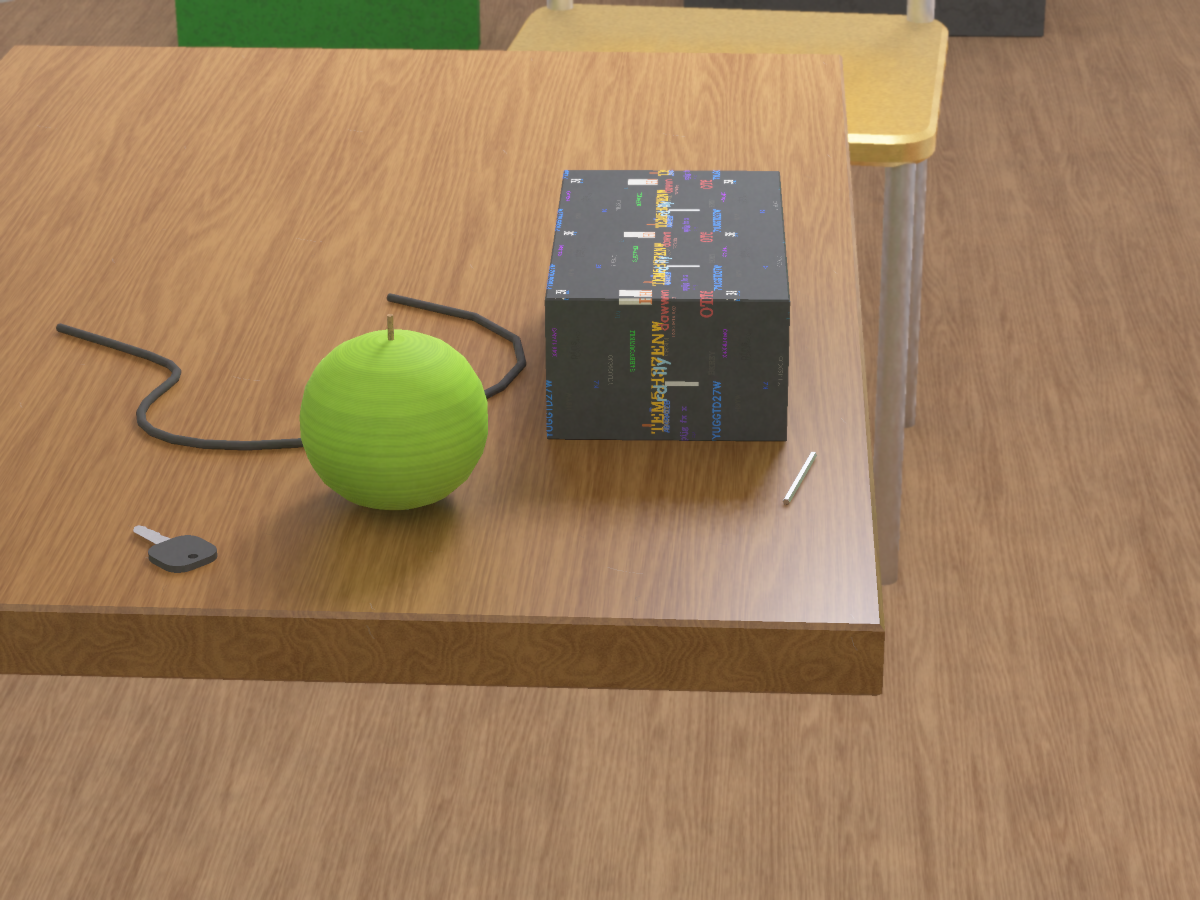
(1) depth of the key near <176, 550>
(in centimetres)
Solution: about 102.9 centimeters
(2) please estimate depth for the box near <668, 307>
(in centimetres)
Solution: about 110.0 centimeters
(3) Distance of the point at <559, 797> from the lens? (in centimetres)
Solution: about 228.9 centimeters
(4) Looking at this photo, what's the depth of the point at <774, 321>? (in centimetres)
Solution: about 110.1 centimeters
(5) From this vantage point, how far off is the point at <369, 802>? (in centimetres)
Solution: about 228.4 centimeters
